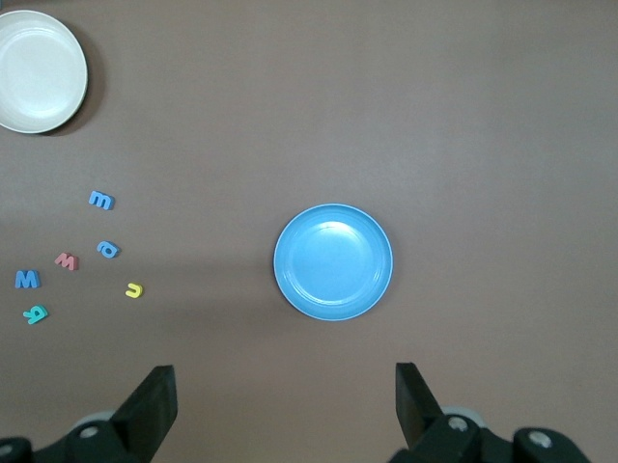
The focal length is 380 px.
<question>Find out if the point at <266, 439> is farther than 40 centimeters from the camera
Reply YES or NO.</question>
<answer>YES.</answer>
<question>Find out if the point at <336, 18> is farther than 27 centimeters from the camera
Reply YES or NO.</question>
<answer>YES.</answer>
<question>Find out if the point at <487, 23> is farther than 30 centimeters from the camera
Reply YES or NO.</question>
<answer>YES.</answer>
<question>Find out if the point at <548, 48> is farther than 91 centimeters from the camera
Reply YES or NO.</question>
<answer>NO.</answer>
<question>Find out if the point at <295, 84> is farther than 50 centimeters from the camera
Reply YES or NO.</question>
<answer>YES.</answer>
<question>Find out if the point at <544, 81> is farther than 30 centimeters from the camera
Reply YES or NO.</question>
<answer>YES.</answer>
